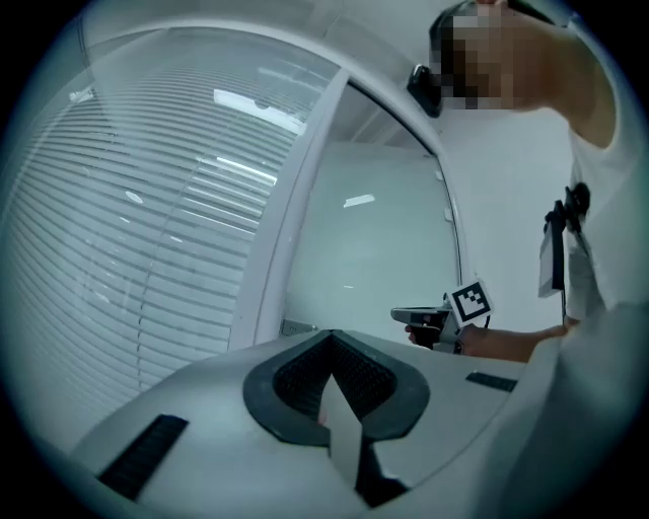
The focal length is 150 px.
Prompt: In terms of distance from the camera, does pixel [355, 377] exceed pixel [304, 284]?
Response: nope

Prompt: Looking at this photo, what's the depth of the door at pixel [375, 253]?
Response: 73.4 centimeters

Prompt: Find the depth of pixel [420, 297].
Response: 62.4 centimeters

Prompt: Check: pixel [198, 338] nearer than 10 centimeters to camera?
Response: nope

Prompt: I'd like the distance from the camera to pixel [424, 319].
Response: 24.9 centimeters

Prompt: camera to pixel [245, 129] distance pls
Response: 24.8 centimeters

Prompt: From where this photo was taken, how far away is pixel [408, 285]?
Response: 65.9 centimeters

